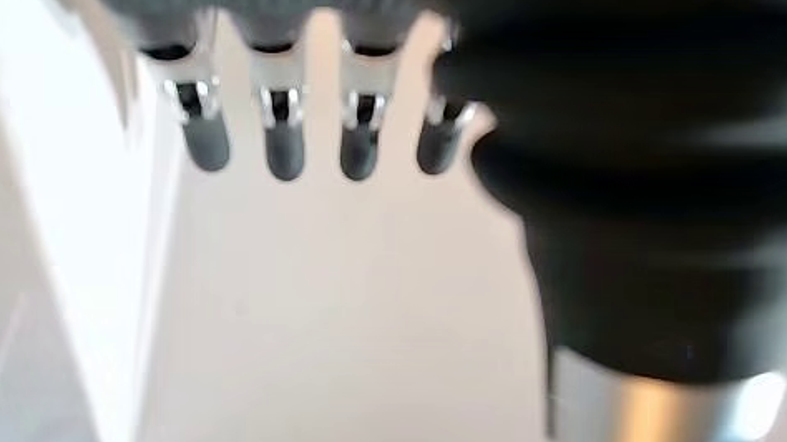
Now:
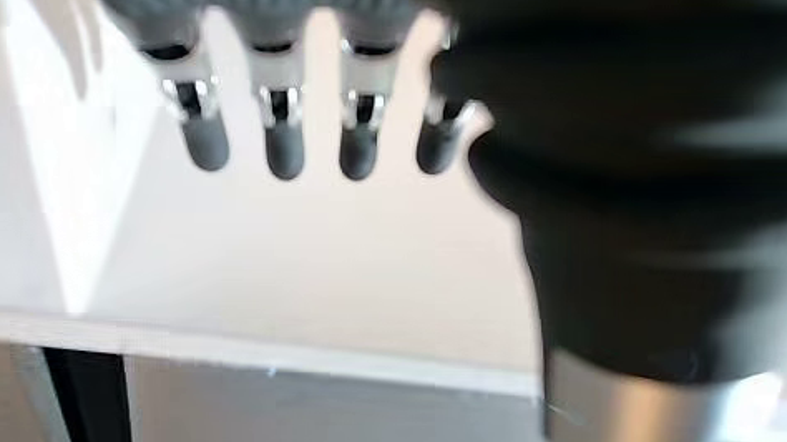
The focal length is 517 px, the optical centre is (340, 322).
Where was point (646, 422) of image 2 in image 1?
on the gripper
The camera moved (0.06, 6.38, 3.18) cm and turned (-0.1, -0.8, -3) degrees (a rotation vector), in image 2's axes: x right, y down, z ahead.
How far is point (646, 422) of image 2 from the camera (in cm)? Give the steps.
Same point in image 1: it moves with the camera, so can't triangulate
Depth ≈ 7.4 cm
